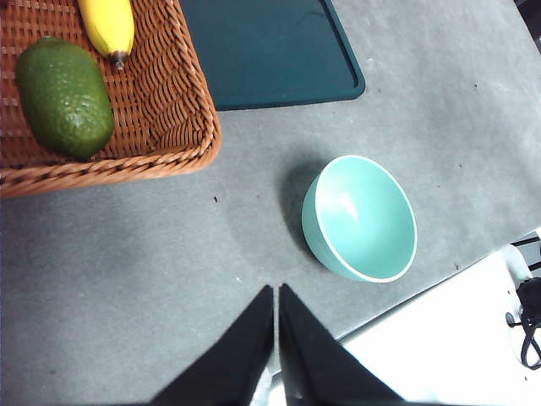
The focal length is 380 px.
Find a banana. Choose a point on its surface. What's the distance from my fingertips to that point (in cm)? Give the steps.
Where the fingertips would meet: pixel (279, 295), depth ≈ 12.3 cm
Banana: pixel (110, 24), depth ≈ 28.8 cm
Ahead = object depth − fingertip depth = 28.8 − 12.3 = 16.5 cm
Right of the fingertips ≈ -12.5 cm
Down from the fingertips ≈ -16.3 cm
Total distance = √(ahead² + right² + down²) = √(16.5² + (-12.5)² + (-16.3)²) = 26.3 cm
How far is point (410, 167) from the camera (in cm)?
50.2
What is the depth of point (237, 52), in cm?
40.5
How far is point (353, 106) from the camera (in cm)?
48.2
